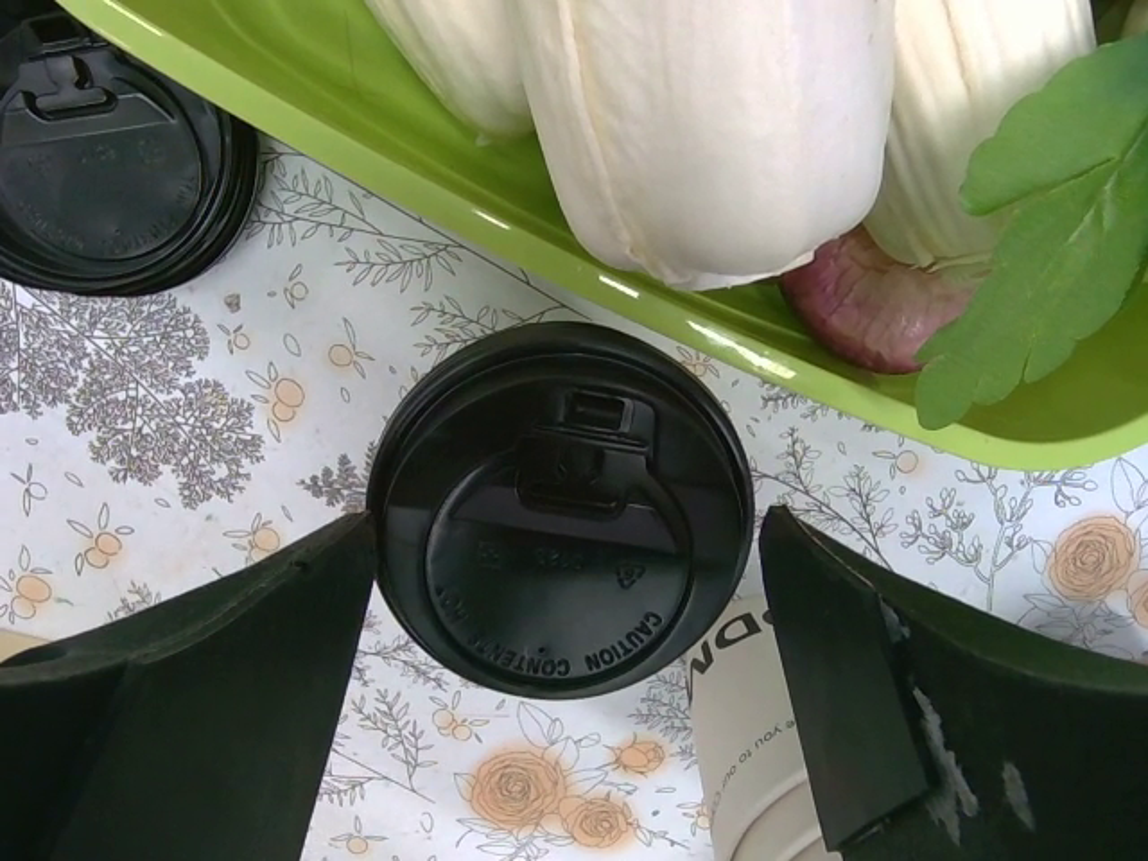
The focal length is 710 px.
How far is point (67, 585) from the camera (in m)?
0.28
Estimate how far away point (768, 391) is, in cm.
26.9
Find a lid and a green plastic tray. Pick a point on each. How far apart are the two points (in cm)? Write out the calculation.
Lid: at (560, 494), depth ≈ 14.1 cm
Green plastic tray: at (309, 70), depth ≈ 22.2 cm
Offset across the image ≈ 15.2 cm
Depth offset = 22.2 - 14.1 = 8.1 cm
Distance = √(offset across the image² + depth offset²) = √(15.2² + 8.1²) = 17.2 cm
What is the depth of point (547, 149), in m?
0.14
